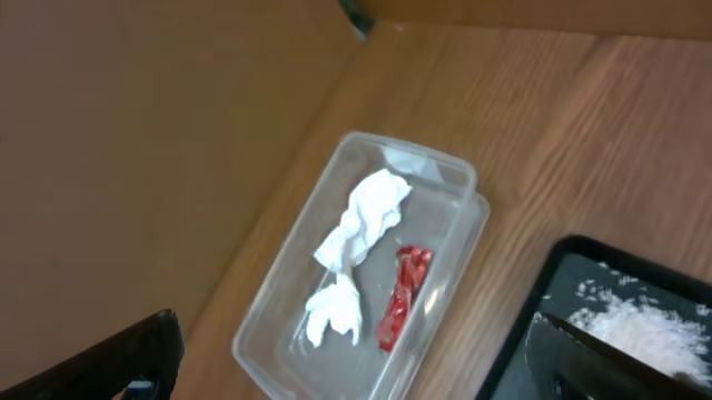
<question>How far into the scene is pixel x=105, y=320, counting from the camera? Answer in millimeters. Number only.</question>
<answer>489</answer>
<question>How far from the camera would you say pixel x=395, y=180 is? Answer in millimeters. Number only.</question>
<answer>506</answer>
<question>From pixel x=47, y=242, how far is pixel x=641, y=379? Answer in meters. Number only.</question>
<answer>0.529</answer>
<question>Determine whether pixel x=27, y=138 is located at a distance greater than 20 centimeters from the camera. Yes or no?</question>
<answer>yes</answer>
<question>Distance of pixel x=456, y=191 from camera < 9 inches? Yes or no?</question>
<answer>no</answer>
